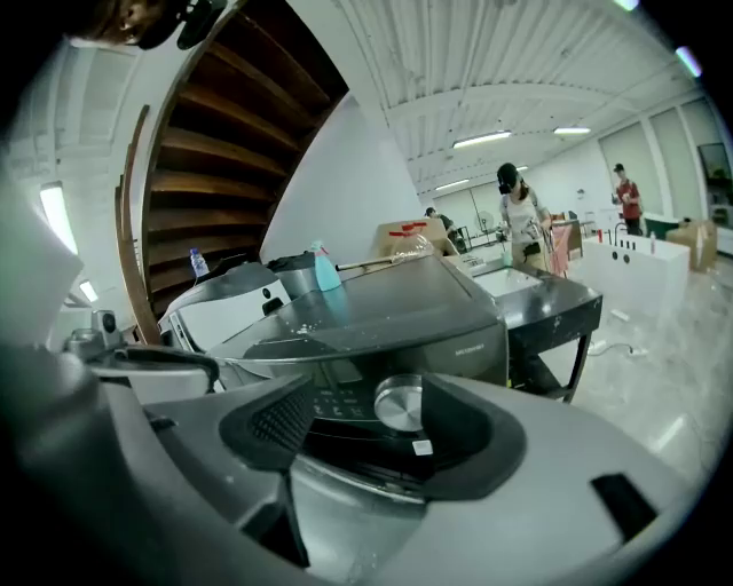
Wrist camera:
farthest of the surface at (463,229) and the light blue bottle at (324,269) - the surface at (463,229)
